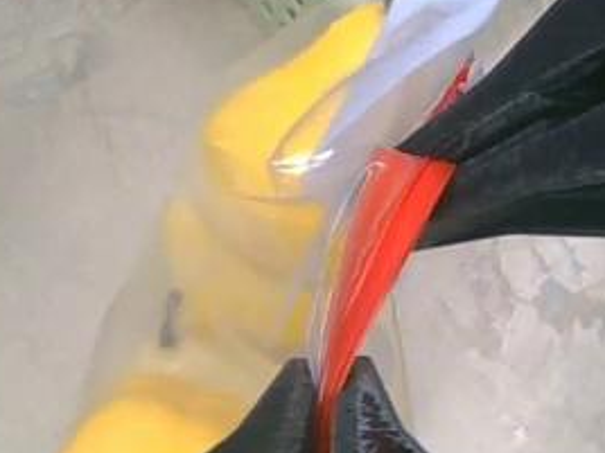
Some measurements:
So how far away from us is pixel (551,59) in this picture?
approx. 13 cm
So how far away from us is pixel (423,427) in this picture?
approx. 43 cm
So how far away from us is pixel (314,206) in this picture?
approx. 17 cm
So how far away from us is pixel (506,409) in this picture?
approx. 44 cm
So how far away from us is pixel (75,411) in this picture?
approx. 39 cm
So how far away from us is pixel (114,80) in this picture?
approx. 44 cm
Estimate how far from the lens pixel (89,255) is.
approx. 41 cm
